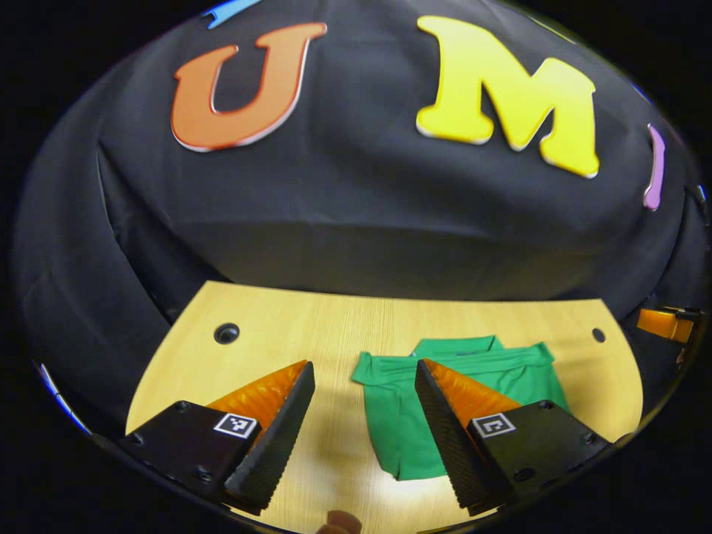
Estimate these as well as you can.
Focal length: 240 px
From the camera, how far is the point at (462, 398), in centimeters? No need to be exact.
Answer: 9 centimeters
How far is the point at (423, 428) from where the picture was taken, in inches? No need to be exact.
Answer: 9 inches
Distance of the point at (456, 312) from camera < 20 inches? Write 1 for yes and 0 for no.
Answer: 1
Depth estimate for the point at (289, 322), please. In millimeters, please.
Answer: 391 millimeters
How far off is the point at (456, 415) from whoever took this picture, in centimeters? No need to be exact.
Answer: 8 centimeters
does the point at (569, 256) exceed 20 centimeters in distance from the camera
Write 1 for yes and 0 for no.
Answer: 1
